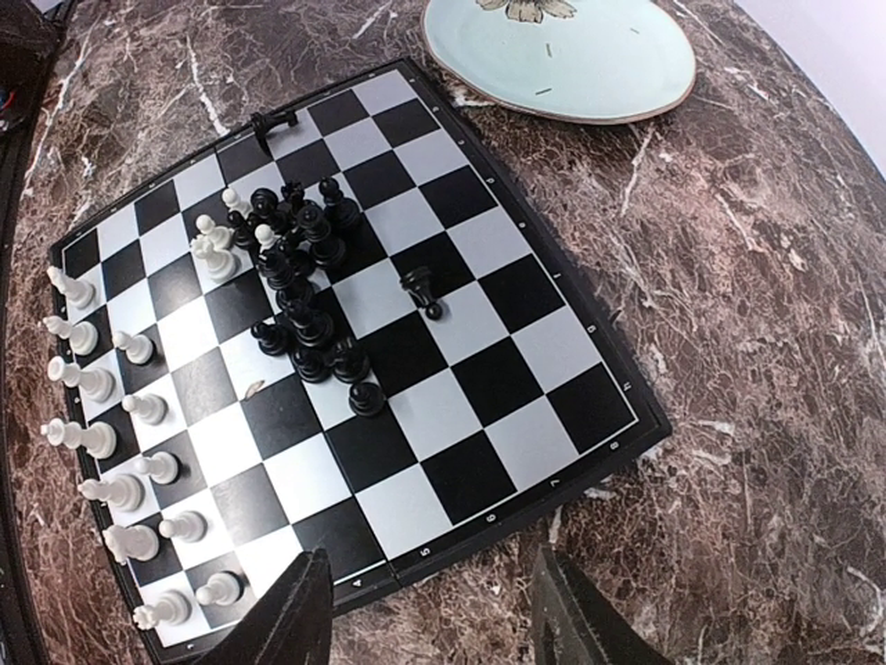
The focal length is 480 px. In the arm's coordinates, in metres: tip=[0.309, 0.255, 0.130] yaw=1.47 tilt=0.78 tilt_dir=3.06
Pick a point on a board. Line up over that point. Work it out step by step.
Board: pixel (521, 401)
Going straight down, the gripper lands at: (438, 535)
Offset right in the picture ≈ 0.037 m
Offset up in the picture ≈ 0.057 m
Picture right, in the arm's axes = (cos(yaw), sin(yaw)) = (cos(1.47), sin(1.47)) = (0.101, 0.995)
Picture up, in the arm's axes = (-sin(yaw), cos(yaw)) = (-0.995, 0.101)
Move = offset right × picture right + offset up × picture up = 0.037 × (0.101, 0.995) + 0.057 × (-0.995, 0.101) = (-0.053, 0.043) m
Goal = tip + move = (0.309, 0.255) + (-0.053, 0.043) = (0.256, 0.298) m
Distance to move = √((-0.053)² + 0.043²) = 0.068 m
Lined up before moving (within 0.02 m)? 0.068 ≥ 0.02, so no
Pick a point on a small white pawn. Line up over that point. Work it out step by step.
Small white pawn: pixel (121, 492)
Going straight down, the gripper lands at: (438, 535)
Offset right in the picture ≈ -0.153 m
Offset up in the picture ≈ 0.009 m
Picture right, in the arm's axes = (cos(yaw), sin(yaw)) = (cos(1.47), sin(1.47)) = (0.101, 0.995)
Picture up, in the arm's axes = (-sin(yaw), cos(yaw)) = (-0.995, 0.101)
Move = offset right × picture right + offset up × picture up = -0.153 × (0.101, 0.995) + 0.009 × (-0.995, 0.101) = (-0.024, -0.151) m
Goal = tip + move = (0.309, 0.255) + (-0.024, -0.151) = (0.285, 0.104) m
Distance to move = √((-0.024)² + (-0.151)²) = 0.153 m
Lined up before moving (within 0.02 m)? 0.153 ≥ 0.02, so no
